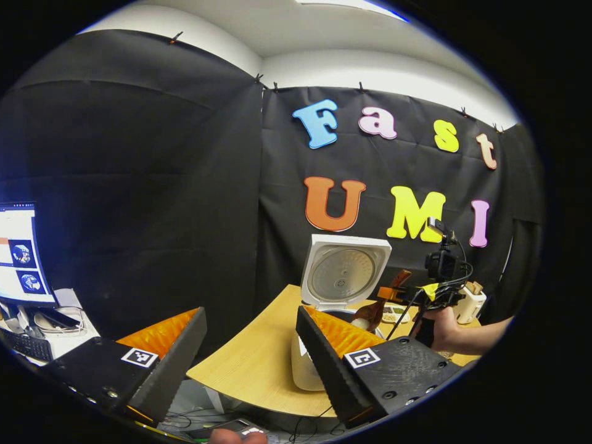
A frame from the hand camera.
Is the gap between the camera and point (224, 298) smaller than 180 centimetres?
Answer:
Yep.
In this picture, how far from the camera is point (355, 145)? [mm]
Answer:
939 millimetres.
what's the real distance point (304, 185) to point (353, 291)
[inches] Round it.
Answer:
26 inches.
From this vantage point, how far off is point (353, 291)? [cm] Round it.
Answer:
53 centimetres.
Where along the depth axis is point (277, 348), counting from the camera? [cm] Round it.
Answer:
46 centimetres.
